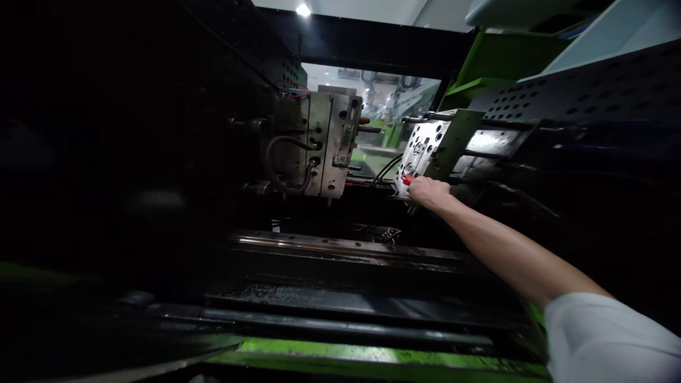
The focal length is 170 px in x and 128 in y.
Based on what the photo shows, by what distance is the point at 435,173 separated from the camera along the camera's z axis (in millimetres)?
462

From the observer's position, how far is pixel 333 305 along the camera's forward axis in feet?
1.317

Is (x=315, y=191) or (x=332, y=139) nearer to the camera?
(x=332, y=139)

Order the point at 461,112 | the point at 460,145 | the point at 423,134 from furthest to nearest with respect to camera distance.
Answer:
the point at 423,134 > the point at 460,145 > the point at 461,112

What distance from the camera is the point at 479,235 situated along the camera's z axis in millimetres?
258

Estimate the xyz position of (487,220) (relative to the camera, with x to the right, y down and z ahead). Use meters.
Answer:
(0.243, 0.060, 0.271)

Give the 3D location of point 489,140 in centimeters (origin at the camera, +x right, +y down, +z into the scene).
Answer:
(45.0, -20.7, 49.5)

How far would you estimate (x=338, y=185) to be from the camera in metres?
0.503

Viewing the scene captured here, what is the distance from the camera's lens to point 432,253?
40.1 centimetres

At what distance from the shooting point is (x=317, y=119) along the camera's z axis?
1.300ft

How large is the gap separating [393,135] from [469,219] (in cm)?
282.6

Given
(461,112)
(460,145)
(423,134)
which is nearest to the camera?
(461,112)

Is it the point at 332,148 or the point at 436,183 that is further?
the point at 332,148

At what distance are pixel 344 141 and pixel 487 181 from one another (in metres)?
0.439

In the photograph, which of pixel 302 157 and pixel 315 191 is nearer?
pixel 302 157

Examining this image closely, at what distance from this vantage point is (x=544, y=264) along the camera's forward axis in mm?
210

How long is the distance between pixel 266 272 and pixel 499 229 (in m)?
0.509

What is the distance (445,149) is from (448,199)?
193 millimetres

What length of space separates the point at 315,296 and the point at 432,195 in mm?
426

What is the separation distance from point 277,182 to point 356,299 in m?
0.441

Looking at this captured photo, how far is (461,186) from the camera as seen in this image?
0.587 metres

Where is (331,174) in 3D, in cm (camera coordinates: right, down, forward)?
(-1.8, -7.1, 48.1)

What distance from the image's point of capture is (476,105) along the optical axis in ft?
2.278
